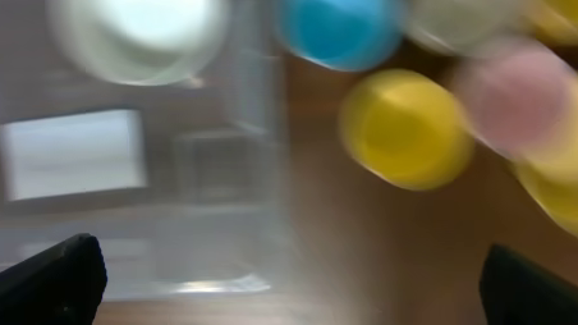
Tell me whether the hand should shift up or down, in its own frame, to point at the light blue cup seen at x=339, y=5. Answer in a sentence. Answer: In the end effector's frame, pointing straight at the light blue cup seen at x=339, y=5 requires the gripper to move up.
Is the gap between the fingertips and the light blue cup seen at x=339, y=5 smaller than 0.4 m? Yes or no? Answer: yes
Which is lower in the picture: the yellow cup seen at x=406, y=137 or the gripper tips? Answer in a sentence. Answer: In the picture, the gripper tips appear lower than the yellow cup seen at x=406, y=137.
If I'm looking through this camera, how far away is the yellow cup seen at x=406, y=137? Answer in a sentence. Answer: In camera coordinates, the yellow cup seen at x=406, y=137 has a depth of 0.297 m.
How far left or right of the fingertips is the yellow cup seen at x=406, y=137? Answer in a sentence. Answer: Measured sideways from the fingers, the position of the yellow cup seen at x=406, y=137 is 0.084 m to the right.
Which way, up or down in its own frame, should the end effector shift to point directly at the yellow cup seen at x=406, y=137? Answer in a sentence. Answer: For pointing at the yellow cup seen at x=406, y=137, the required vertical shift in the gripper's own frame is down.
